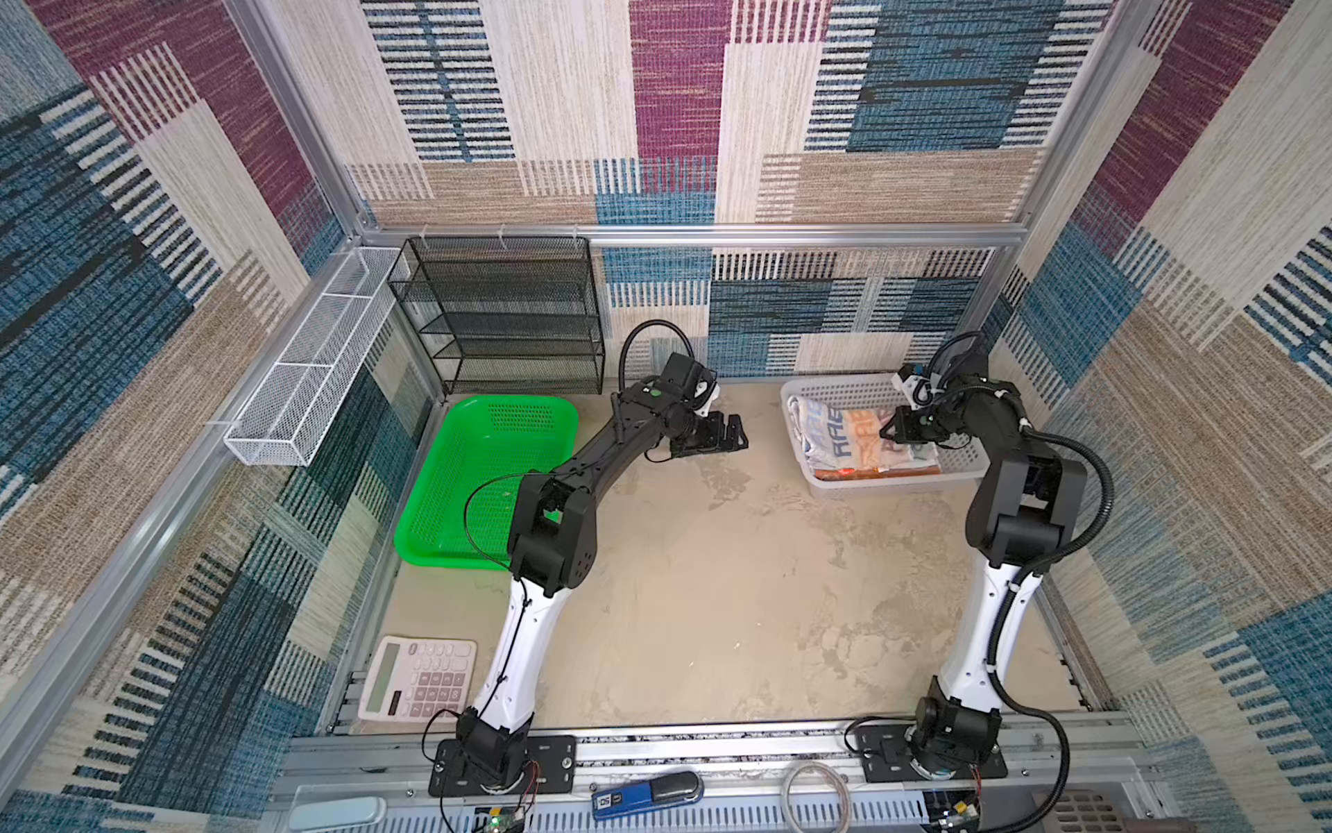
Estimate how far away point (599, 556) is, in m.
0.957
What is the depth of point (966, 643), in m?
0.650
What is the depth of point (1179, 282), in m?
0.679
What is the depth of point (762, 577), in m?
0.932
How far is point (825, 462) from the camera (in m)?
0.994
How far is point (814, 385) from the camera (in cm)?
108.3
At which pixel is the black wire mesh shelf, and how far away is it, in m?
(544, 333), 1.156 m
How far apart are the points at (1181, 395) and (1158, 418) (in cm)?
4.4
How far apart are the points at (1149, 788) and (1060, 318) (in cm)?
70.6
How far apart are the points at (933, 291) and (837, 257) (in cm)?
23.4
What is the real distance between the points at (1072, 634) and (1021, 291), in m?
0.616
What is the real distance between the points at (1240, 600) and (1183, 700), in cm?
17.9
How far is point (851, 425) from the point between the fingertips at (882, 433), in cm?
6.0
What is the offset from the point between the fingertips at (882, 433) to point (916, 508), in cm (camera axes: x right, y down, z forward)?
5.7, 14.5, -2.1
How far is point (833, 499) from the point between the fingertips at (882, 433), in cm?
16.2
